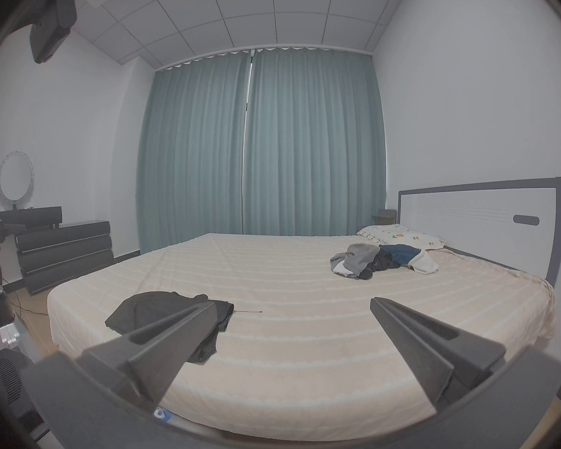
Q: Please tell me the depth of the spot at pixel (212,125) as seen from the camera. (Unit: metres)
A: 1.8 meters
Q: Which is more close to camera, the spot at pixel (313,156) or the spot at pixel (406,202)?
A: the spot at pixel (406,202)
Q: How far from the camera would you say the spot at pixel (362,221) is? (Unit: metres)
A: 1.9 meters
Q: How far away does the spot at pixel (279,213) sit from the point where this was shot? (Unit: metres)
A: 1.9 meters
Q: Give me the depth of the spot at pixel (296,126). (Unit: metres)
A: 1.8 meters
